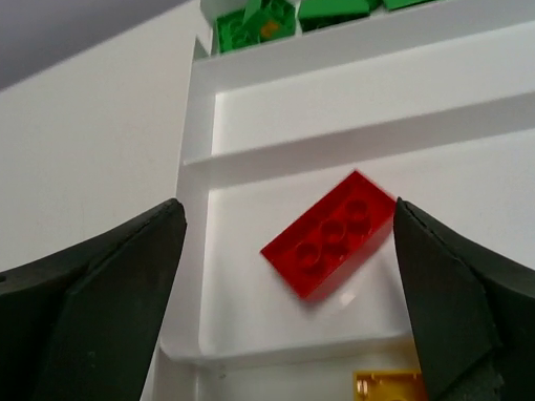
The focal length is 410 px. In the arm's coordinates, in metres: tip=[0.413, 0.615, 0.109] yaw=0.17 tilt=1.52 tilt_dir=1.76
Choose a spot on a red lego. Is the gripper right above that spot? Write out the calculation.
Red lego: at (341, 231)
Going straight down, the gripper lands at: (314, 259)
Offset right in the image ≈ 0.012 m
Offset up in the image ≈ 0.013 m
Image right, in the arm's axes = (cos(yaw), sin(yaw)) = (cos(0.17), sin(0.17)) = (0.986, 0.169)
Image up, in the arm's axes = (-sin(yaw), cos(yaw)) = (-0.169, 0.986)
Move = offset right × image right + offset up × image up = 0.012 × (0.986, 0.169) + 0.013 × (-0.169, 0.986) = (0.010, 0.015) m
New position = tip + move = (0.413, 0.615) + (0.010, 0.015) = (0.423, 0.630) m
Distance to move = √(0.010² + 0.015²) = 0.018 m
Lined up (within 0.02 m)? 0.018 < 0.02, so yes
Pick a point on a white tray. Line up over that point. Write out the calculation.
White tray: at (486, 105)
Going straight down, the gripper lands at: (314, 259)
Offset right in the image ≈ 0.089 m
Offset up in the image ≈ 0.072 m
Image right, in the arm's axes = (cos(yaw), sin(yaw)) = (cos(0.17), sin(0.17)) = (0.986, 0.169)
Image up, in the arm's axes = (-sin(yaw), cos(yaw)) = (-0.169, 0.986)
Move = offset right × image right + offset up × image up = 0.089 × (0.986, 0.169) + 0.072 × (-0.169, 0.986) = (0.076, 0.086) m
New position = tip + move = (0.413, 0.615) + (0.076, 0.086) = (0.489, 0.701) m
Distance to move = √(0.076² + 0.086²) = 0.115 m
Lined up to begin with (within 0.02 m)? 0.115 ≥ 0.02, so no
